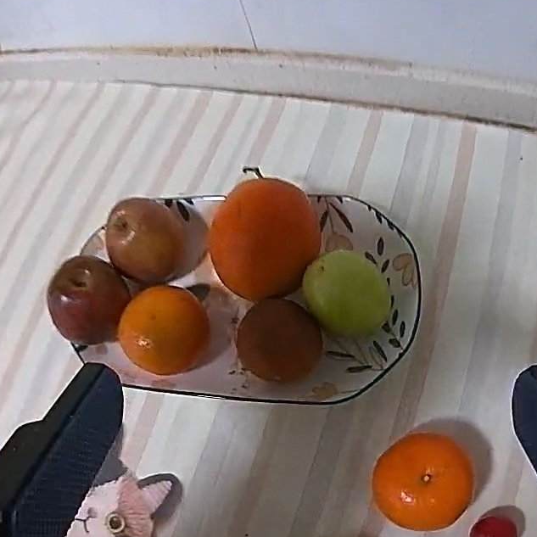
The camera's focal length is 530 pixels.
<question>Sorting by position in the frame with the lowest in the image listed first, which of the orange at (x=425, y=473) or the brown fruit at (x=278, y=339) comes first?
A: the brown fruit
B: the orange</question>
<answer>B</answer>
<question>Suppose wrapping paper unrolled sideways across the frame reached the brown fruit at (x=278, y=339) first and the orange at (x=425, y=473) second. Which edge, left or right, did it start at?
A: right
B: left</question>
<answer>B</answer>
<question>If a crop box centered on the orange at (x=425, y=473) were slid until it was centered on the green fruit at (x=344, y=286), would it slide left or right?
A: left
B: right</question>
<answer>A</answer>
